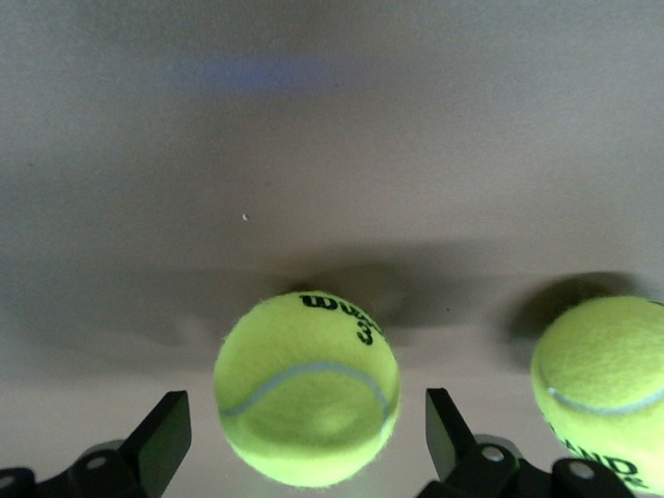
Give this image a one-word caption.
Tennis
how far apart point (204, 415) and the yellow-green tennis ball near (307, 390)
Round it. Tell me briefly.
Close to 0.13 metres.
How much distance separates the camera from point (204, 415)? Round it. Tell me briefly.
Close to 0.22 metres.
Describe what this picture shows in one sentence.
Two yellow-green tennis balls rest on a pale surface, with one of them between the black jaws of a gripper.
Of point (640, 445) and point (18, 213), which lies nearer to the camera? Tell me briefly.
Point (640, 445), by the look of it.
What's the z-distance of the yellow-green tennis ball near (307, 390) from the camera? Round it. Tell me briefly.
Approximately 0.12 metres.
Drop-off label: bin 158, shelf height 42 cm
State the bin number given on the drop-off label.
The bin number is 158.
